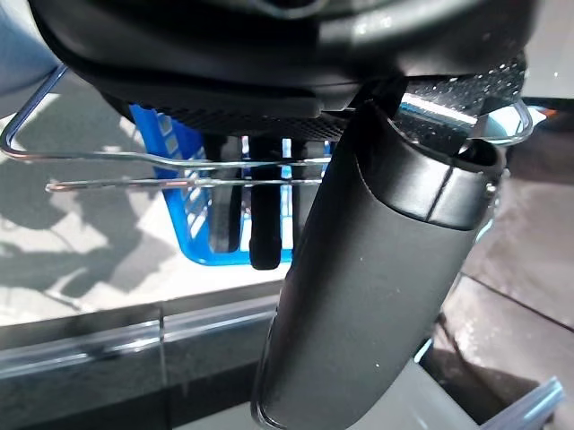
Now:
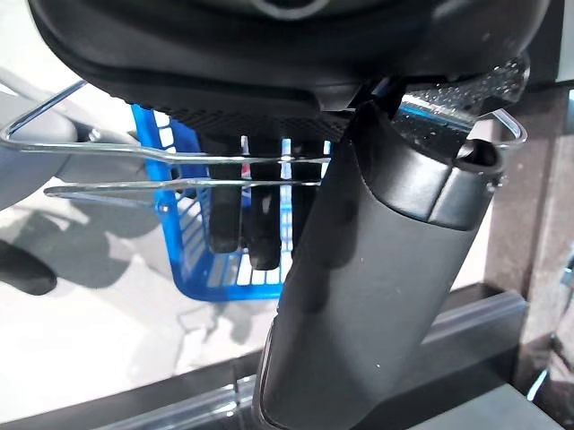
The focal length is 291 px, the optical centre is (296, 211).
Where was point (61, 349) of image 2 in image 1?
out of view
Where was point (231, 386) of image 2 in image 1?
[156, 322]
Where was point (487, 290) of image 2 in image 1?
hidden
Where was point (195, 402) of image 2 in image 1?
[116, 334]
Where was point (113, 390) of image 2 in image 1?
[22, 315]
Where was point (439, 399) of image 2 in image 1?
hidden
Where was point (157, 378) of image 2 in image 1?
[75, 309]
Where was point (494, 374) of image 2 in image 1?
hidden
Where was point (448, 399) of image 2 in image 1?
hidden
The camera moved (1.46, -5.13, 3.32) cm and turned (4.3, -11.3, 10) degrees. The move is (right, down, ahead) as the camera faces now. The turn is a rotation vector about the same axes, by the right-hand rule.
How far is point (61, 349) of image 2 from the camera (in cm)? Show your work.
Same point in image 1: out of view, so can't triangulate
Estimated depth ≈ 65.3 cm
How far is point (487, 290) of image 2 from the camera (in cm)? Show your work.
Same point in image 1: hidden, so can't triangulate
Estimated depth ≈ 97.1 cm
